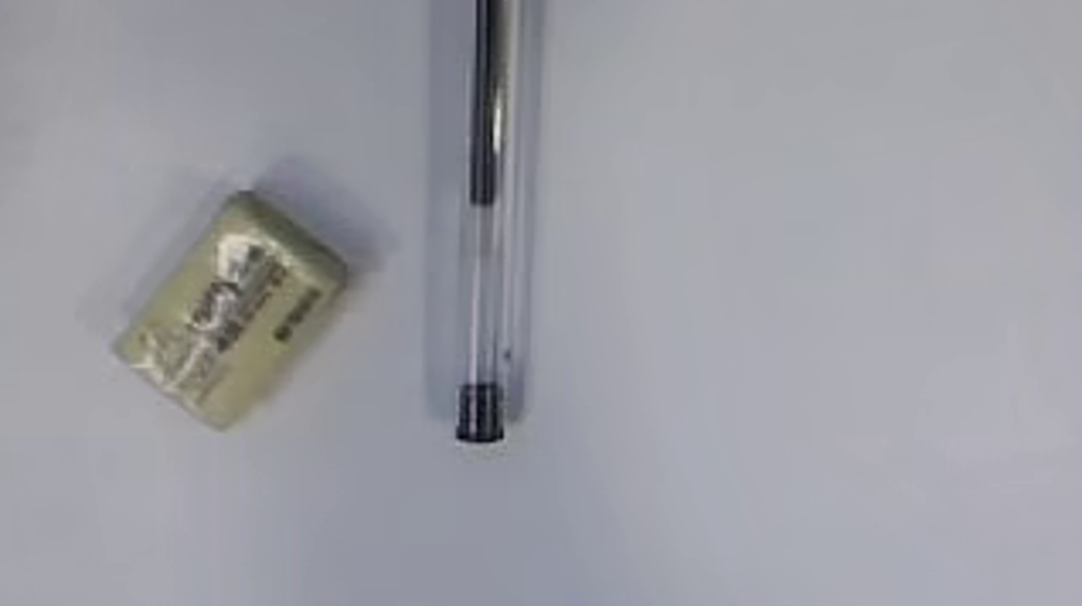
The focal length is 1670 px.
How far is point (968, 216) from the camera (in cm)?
26.9
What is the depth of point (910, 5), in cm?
26.2
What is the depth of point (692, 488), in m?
0.281
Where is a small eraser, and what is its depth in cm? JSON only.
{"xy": [243, 311], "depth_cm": 26.3}
